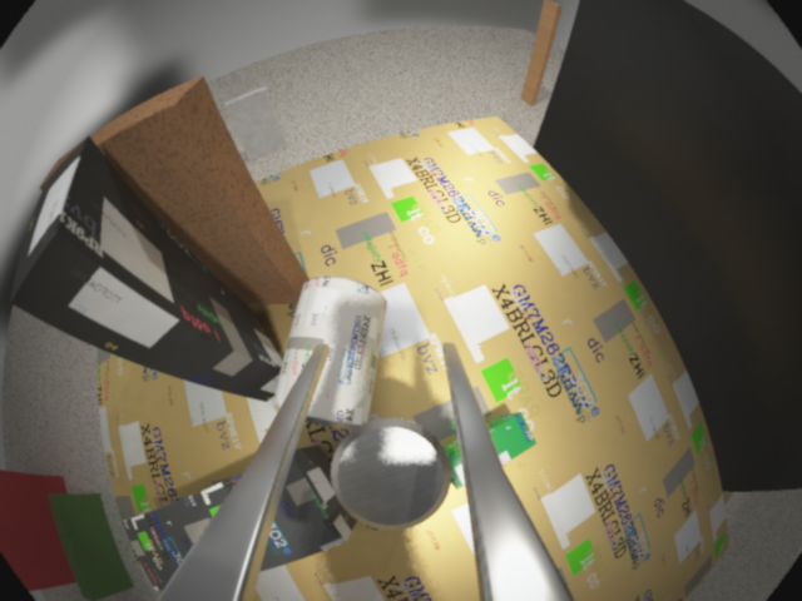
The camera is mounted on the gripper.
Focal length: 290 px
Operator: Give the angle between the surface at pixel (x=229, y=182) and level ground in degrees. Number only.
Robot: 90
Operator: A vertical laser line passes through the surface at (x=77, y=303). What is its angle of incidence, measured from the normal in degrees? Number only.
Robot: 90
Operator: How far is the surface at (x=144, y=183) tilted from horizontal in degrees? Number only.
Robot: 90
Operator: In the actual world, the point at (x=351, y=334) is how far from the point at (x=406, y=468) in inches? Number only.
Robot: 4.4
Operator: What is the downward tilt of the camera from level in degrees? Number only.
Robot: 66
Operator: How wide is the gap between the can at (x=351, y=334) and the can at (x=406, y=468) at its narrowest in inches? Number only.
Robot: 0.2
